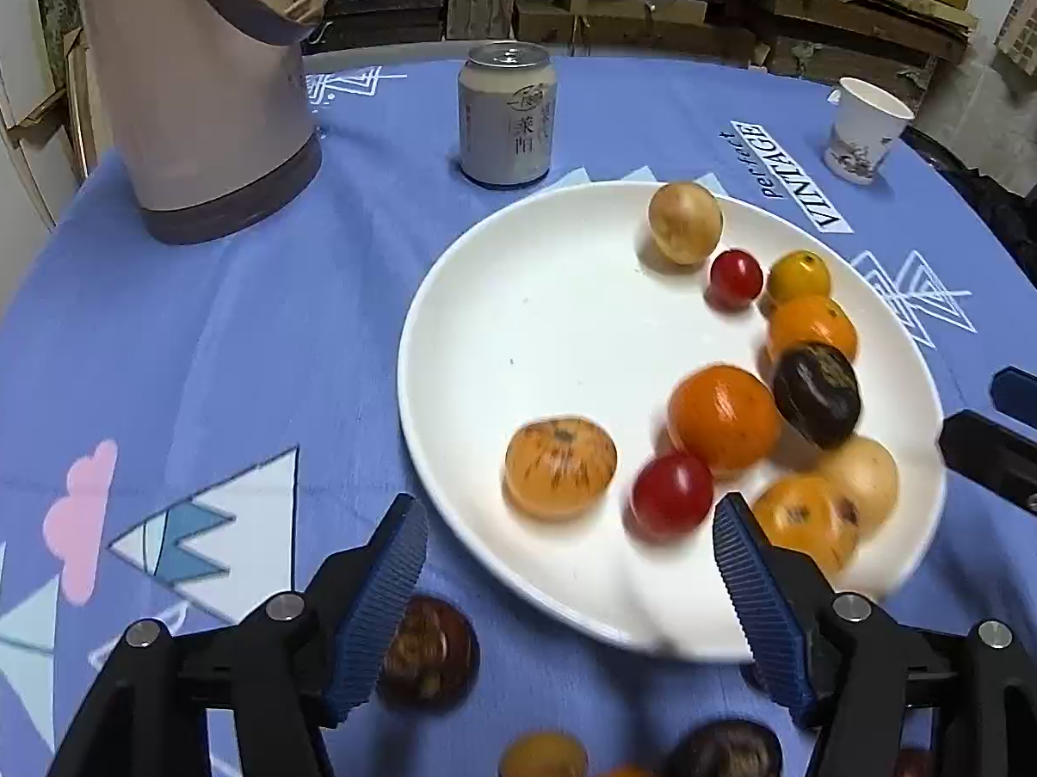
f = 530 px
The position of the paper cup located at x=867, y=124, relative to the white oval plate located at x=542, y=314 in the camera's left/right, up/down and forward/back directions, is 10.6 inches to the right, 7.2 inches up and 4.2 inches forward.
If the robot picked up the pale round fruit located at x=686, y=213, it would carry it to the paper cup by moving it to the right in the frame.
